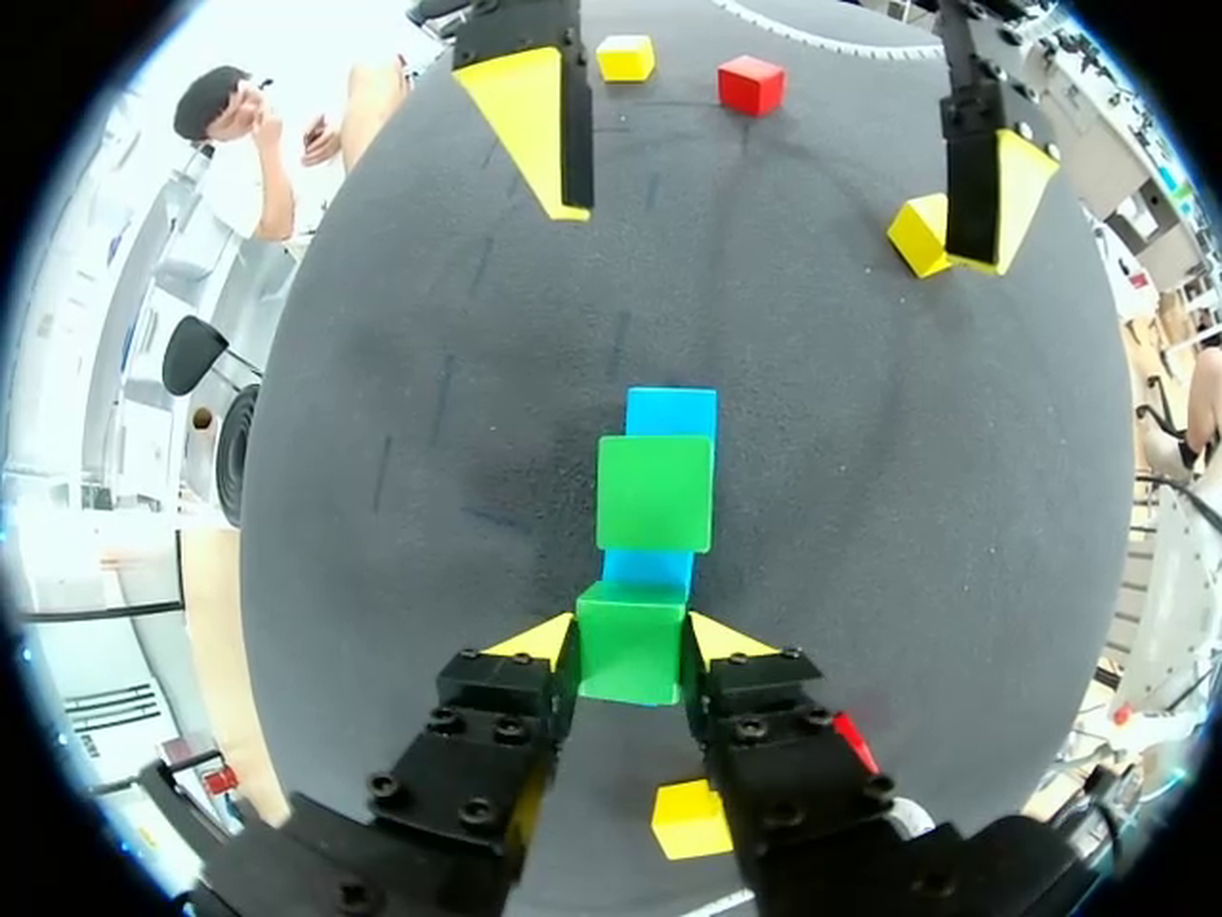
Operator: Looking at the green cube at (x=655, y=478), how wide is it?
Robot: About 0.030 meters.
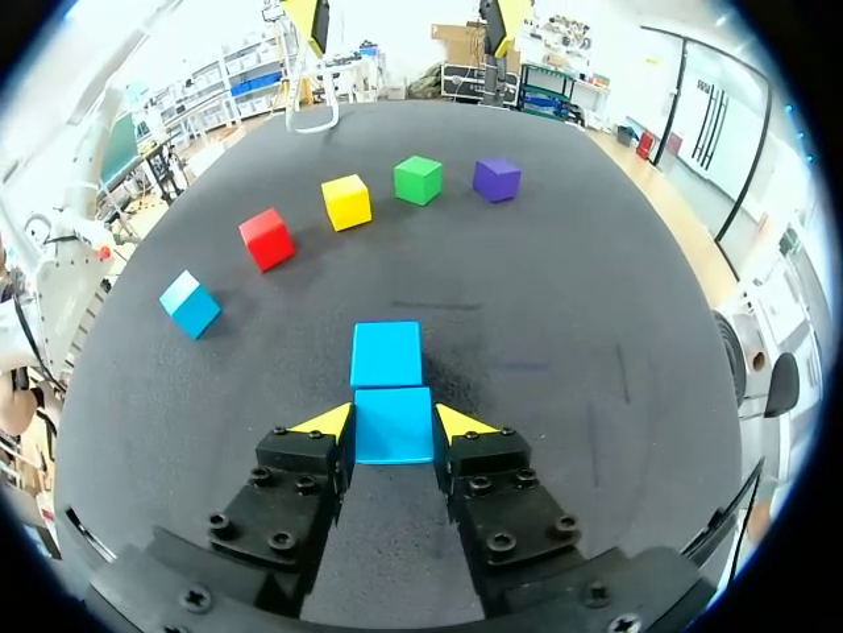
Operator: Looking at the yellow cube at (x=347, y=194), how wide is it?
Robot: About 0.031 meters.
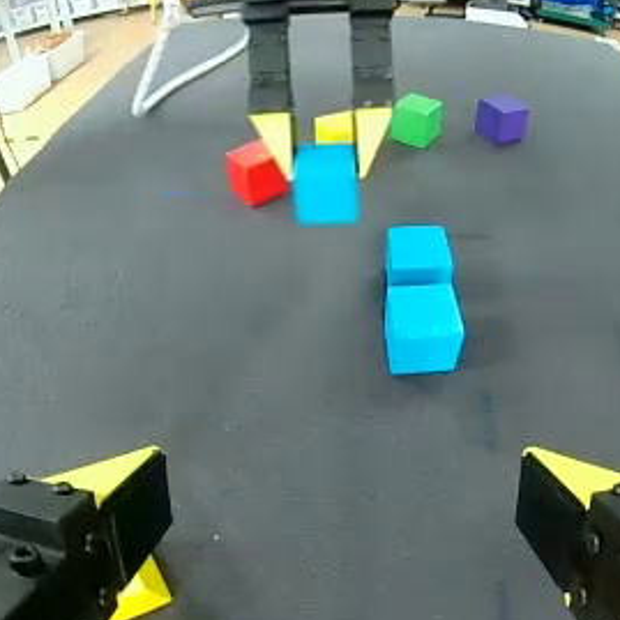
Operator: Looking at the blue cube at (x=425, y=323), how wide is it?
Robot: About 0.033 meters.
